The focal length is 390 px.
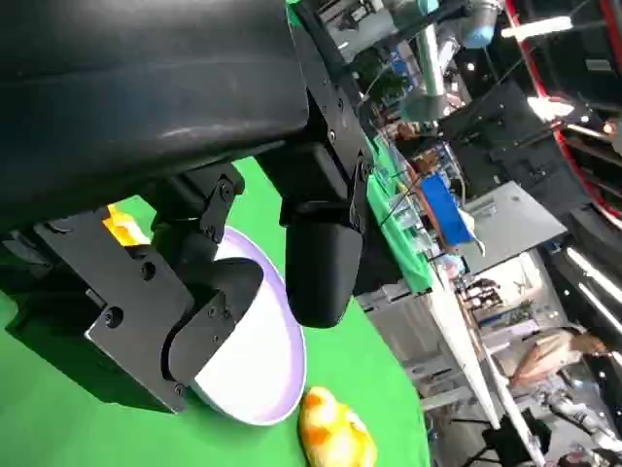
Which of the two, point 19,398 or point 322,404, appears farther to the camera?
point 322,404

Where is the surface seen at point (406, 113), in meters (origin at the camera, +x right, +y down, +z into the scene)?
(0.425, -0.574, 1.799)

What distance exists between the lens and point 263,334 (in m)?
0.413

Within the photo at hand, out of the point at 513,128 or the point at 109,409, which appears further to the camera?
the point at 513,128

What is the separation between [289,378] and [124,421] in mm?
194

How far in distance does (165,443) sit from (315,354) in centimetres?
26.4

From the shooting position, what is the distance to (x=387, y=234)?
4.090ft

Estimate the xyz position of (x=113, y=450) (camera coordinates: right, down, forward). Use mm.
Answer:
(-121, 129, 226)

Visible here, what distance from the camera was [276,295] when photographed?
1.534 feet

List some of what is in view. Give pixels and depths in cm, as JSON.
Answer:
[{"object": "plate", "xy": [261, 366], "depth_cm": 38.3}]

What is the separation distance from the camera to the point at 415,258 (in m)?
1.281

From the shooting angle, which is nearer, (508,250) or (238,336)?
(238,336)

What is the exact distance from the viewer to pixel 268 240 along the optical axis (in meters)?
0.536

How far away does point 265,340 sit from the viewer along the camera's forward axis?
0.409 m

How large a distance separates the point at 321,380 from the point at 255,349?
0.133 meters

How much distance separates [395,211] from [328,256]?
1.169 metres

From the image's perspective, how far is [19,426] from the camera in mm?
192

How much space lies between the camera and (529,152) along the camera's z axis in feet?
8.276
